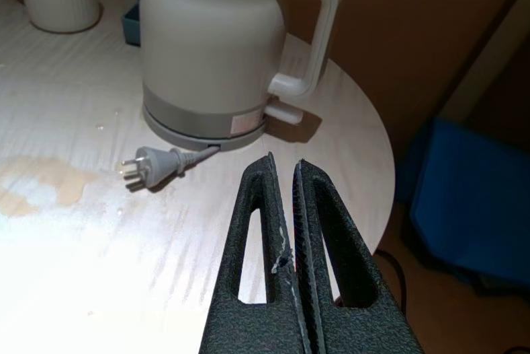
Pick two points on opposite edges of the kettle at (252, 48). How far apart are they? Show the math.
Actual span ≈ 17.1 cm
Edge pixels: (141, 48), (328, 48)
Span in pixels = 328 - 141 = 187 px
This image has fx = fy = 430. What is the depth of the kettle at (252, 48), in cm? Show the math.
Depth = focal length × actual span / span in pixels = 430 × 17.1 / 187 = 39.3 cm
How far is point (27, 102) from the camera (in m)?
0.470
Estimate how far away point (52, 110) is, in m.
0.466
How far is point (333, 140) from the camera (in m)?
0.472
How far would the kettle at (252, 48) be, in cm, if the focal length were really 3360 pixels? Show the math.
Depth = focal length × actual span / span in pixels = 3360 × 17.1 / 187 = 307.3 cm
